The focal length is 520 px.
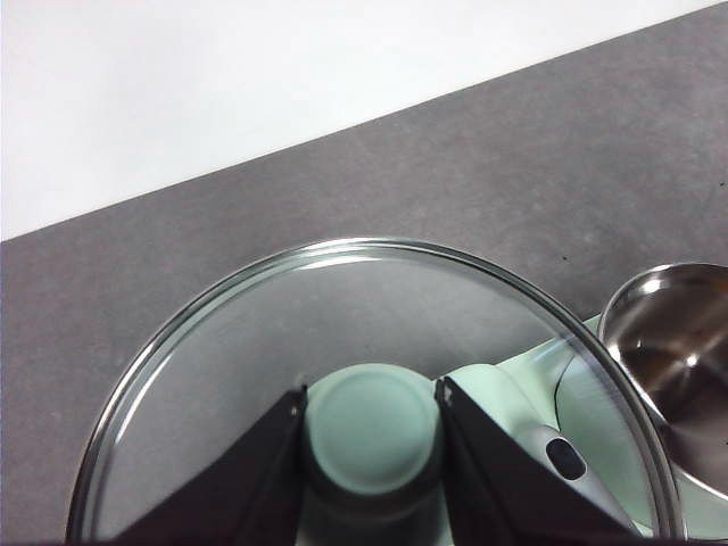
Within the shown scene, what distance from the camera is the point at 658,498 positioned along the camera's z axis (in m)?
0.136

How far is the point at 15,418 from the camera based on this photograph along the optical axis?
1.436ft

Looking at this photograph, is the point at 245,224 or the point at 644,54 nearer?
the point at 245,224

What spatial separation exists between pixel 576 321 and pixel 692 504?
205 millimetres

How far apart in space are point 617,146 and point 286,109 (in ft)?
1.304

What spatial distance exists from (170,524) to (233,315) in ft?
0.292

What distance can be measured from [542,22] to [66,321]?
2.183 ft

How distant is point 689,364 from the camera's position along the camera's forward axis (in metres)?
0.389

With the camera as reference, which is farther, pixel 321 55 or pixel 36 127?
pixel 321 55

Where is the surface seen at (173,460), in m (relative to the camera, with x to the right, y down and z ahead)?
(-0.053, 0.049, 0.138)

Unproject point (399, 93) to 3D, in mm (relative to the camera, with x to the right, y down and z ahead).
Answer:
(34, -228, 656)

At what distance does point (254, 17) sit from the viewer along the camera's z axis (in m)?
0.496

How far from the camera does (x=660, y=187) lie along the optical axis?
0.587m

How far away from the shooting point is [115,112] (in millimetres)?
501

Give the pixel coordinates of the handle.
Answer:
[565, 460]

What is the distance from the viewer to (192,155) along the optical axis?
581 mm

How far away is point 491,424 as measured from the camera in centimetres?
9.6

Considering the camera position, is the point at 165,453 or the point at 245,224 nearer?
the point at 165,453
